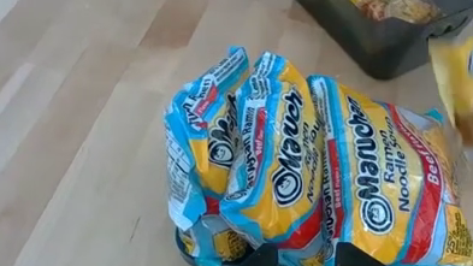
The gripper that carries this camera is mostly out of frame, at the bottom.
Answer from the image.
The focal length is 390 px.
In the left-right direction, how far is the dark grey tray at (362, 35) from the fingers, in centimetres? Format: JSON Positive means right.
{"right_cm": 8.8}
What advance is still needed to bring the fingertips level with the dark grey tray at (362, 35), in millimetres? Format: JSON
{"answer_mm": 343}
